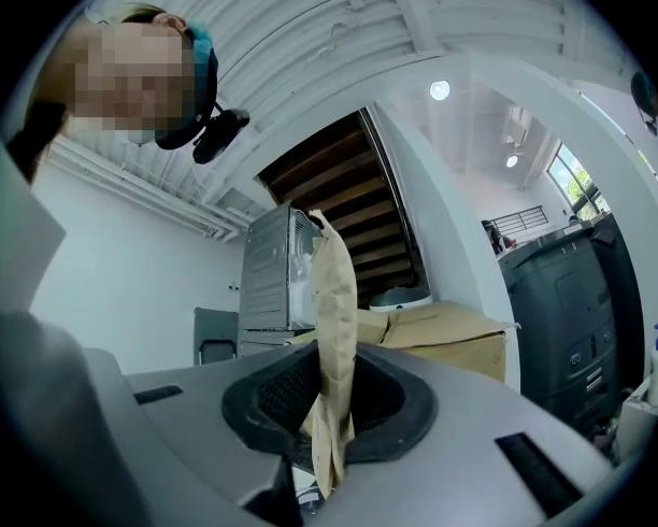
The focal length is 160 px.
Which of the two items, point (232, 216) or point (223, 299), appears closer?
point (232, 216)

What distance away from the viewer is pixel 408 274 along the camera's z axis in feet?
7.10

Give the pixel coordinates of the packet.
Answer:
[333,318]

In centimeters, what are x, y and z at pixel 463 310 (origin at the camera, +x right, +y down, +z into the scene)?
(43.7, 15.4, 42.6)

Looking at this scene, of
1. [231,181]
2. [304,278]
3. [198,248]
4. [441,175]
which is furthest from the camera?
[198,248]

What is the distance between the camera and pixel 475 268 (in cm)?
40.5

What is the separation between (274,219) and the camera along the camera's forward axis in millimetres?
1092

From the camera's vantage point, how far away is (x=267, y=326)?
858mm

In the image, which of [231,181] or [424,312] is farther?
[231,181]

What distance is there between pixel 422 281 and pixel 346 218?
1317 millimetres

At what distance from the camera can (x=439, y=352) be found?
225 mm

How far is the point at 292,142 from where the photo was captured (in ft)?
4.07

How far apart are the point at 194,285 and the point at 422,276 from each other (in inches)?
123.69

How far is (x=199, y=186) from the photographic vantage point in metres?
1.74

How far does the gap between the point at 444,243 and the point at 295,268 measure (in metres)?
0.82

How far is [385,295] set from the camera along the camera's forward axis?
122.2 centimetres

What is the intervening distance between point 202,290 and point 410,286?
9.629 ft

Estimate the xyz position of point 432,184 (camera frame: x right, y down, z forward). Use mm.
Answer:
(437, -333, 572)
